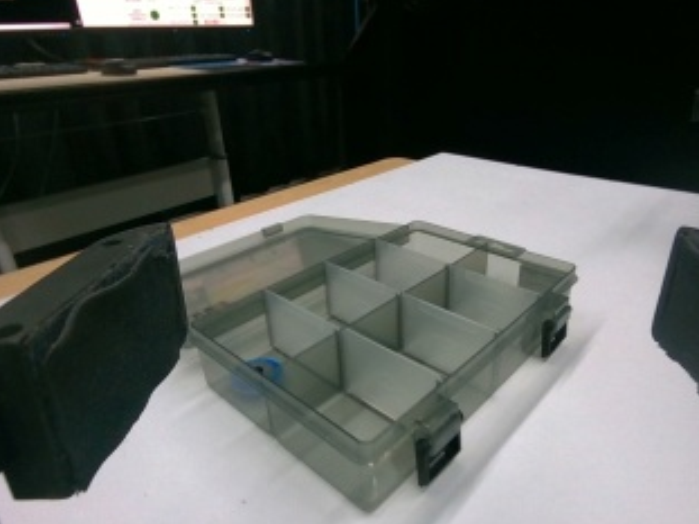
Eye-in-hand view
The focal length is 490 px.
sensor-to-surface at (x=491, y=142) distance: 120 centimetres
depth at the surface at (x=52, y=28): 148 centimetres
excess range of the surface at (x=120, y=61) relative to the surface at (x=192, y=250): 96 centimetres
camera-to-surface at (x=194, y=172) distance: 192 centimetres
the surface at (x=194, y=172) to the surface at (x=491, y=142) dist: 119 centimetres
closest to lens, the surface at (x=333, y=405) or the surface at (x=34, y=448): the surface at (x=34, y=448)
